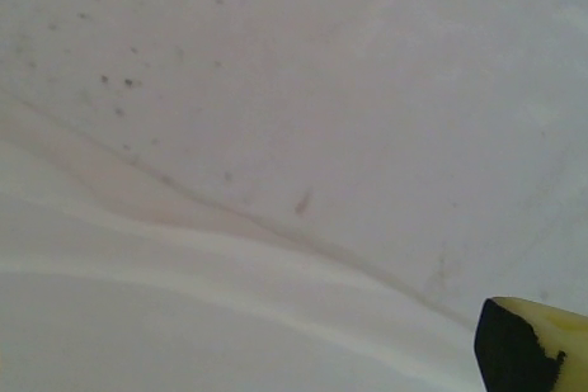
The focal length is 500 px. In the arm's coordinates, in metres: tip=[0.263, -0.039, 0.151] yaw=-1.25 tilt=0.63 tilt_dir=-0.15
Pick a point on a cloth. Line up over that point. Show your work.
Cloth: at (245, 89)
Spot straight below the gripper: (141, 248)
Error right in the picture: about 0.051 m
Error up in the picture: about 0.076 m
Picture right, in the arm's axes = (cos(yaw), sin(yaw)) = (cos(-1.25), sin(-1.25)) = (0.315, -0.949)
Picture up, in the arm's axes = (-sin(yaw), cos(yaw)) = (0.949, 0.315)
Move = error right * picture right + error up * picture up = 0.051 * (0.315, -0.949) + 0.076 * (0.949, 0.315) = (0.088, -0.024) m
Goal = tip + move = (0.263, -0.039) + (0.088, -0.024) = (0.351, -0.063) m
Distance to move = sqrt(0.088^2 + (-0.024)^2) = 0.091 m
Lined up before the move (within 0.02 m)? 0.091 >= 0.02, so no
